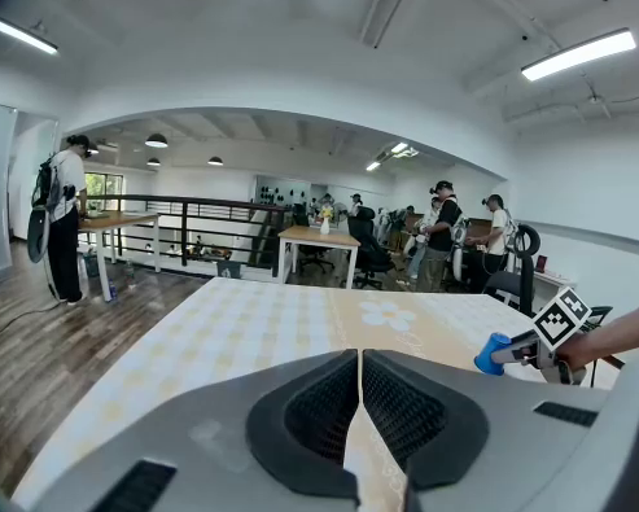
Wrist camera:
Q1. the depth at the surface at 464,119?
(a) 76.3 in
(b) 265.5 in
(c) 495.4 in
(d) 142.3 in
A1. (a) 76.3 in

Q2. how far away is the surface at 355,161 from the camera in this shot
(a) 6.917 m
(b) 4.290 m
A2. (b) 4.290 m

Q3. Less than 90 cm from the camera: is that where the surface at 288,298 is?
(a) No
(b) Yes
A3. (b) Yes

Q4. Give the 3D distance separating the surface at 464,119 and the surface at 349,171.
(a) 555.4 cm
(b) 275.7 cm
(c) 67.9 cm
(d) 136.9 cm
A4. (b) 275.7 cm

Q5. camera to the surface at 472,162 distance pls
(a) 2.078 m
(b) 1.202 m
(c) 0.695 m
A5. (a) 2.078 m

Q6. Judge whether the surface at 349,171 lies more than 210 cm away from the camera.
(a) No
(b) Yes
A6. (b) Yes

